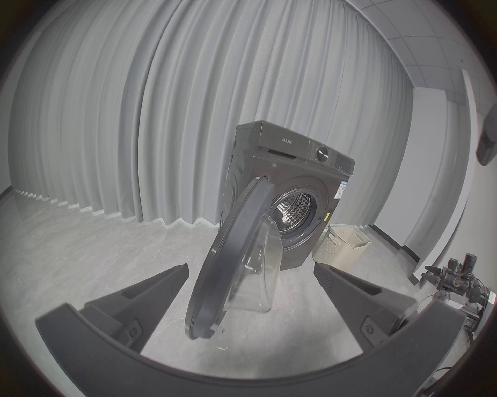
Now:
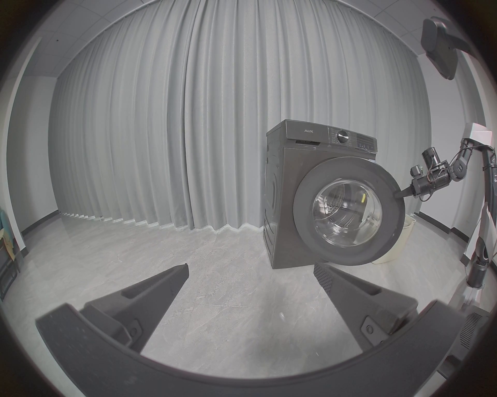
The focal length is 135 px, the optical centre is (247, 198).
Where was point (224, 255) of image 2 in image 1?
[173, 257]
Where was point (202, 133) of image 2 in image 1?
[162, 111]
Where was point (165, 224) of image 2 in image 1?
[111, 213]
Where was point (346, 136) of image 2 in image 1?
[327, 154]
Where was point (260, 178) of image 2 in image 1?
[221, 175]
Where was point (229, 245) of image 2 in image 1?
[180, 245]
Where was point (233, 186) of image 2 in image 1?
[189, 179]
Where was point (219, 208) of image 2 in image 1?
[171, 202]
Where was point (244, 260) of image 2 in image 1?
[194, 265]
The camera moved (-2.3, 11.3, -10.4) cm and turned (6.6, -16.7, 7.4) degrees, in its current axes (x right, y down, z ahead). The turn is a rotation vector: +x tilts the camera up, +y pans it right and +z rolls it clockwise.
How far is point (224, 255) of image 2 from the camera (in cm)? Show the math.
Same point in image 1: (173, 257)
Lens distortion: too large to triangulate
Depth: about 92.7 cm
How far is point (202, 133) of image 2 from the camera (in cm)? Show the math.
Same point in image 1: (162, 111)
Lens distortion: too large to triangulate
Depth: about 99.4 cm
